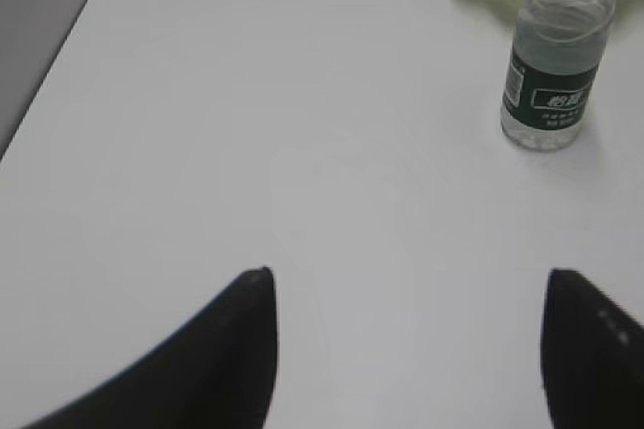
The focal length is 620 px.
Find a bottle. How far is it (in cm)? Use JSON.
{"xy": [568, 1], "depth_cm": 36.2}
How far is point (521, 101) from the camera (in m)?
0.418
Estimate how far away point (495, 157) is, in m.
0.445
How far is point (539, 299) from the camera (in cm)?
37.1
